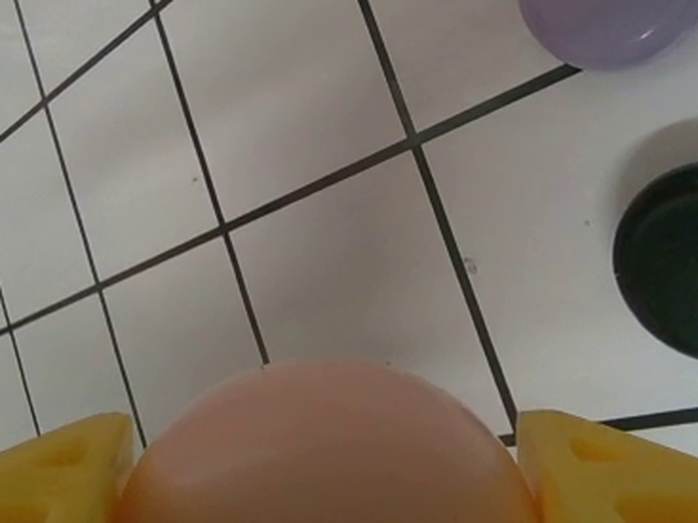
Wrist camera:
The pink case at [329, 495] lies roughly 0.7 in from the fingertips.
